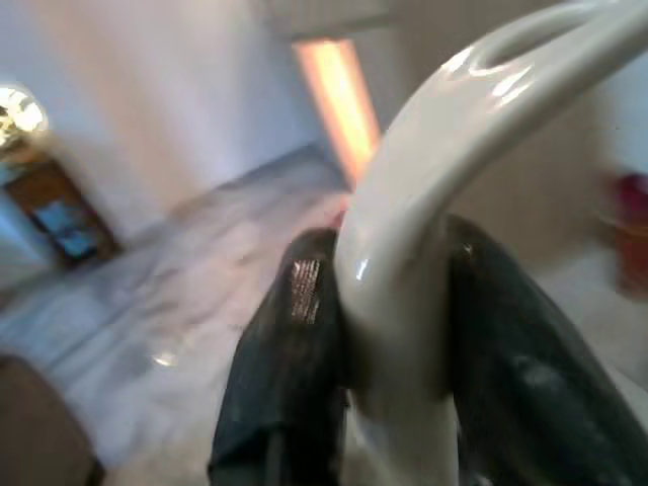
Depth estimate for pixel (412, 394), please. Pixel (412, 394) sits about 2.9 in away.
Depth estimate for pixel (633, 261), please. Pixel (633, 261) sits about 36.3 in away.
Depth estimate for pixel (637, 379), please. Pixel (637, 379) sits about 33.2 in away.
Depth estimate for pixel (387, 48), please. Pixel (387, 48) sits about 36.6 in away.
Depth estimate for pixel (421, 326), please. Pixel (421, 326) sits about 2.6 in away.
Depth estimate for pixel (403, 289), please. Pixel (403, 289) sits about 2.5 in away.
